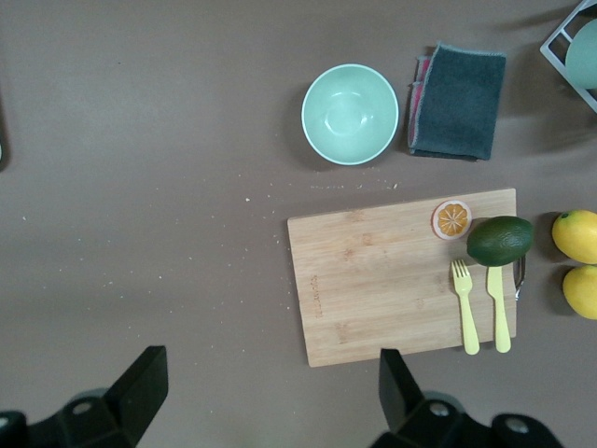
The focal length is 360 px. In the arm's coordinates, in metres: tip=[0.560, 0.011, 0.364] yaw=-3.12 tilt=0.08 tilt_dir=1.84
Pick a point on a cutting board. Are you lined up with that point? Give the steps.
Cutting board: at (376, 288)
Spot straight below the gripper: (285, 219)
Offset right in the image ≈ 0.131 m
Offset up in the image ≈ -0.105 m
Image right, in the arm's axes = (cos(yaw), sin(yaw)) = (cos(-3.12), sin(-3.12)) = (-1.000, -0.022)
Image up, in the arm's axes = (-sin(yaw), cos(yaw)) = (0.022, -1.000)
Move = offset right × image right + offset up × image up = 0.131 × (-1.000, -0.022) + (-0.105) × (0.022, -1.000) = (-0.133, 0.102) m
New position = tip + move = (0.560, 0.011) + (-0.133, 0.102) = (0.427, 0.113) m
Length of the move = √((-0.133)² + 0.102²) = 0.168 m
Lined up (within 0.02 m)? 0.168 ≥ 0.02, so no
